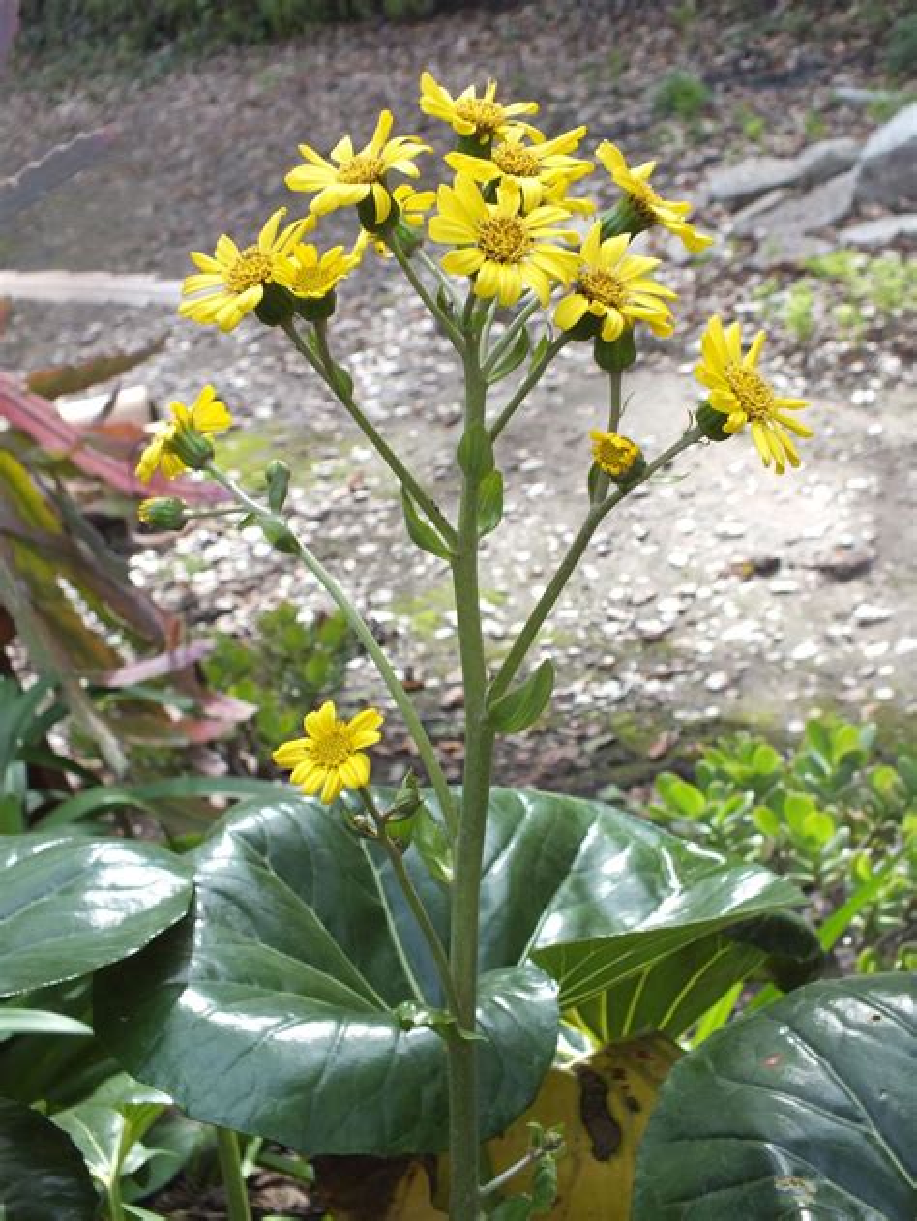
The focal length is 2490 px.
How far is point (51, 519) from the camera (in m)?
1.450
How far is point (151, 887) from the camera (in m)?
1.021
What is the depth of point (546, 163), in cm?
89.7
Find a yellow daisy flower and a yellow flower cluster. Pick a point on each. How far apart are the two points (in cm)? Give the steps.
Yellow daisy flower: at (749, 395), depth ≈ 87.4 cm
Yellow flower cluster: at (488, 246), depth ≈ 86.0 cm
Offset across the image ≈ 10.5 cm
Depth offset = 87.4 - 86.0 = 1.4 cm
Total distance = √(offset across the image² + depth offset²) = √(10.5² + 1.4²) = 10.6 cm
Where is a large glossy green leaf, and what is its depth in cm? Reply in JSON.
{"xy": [362, 958], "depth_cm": 107.8}
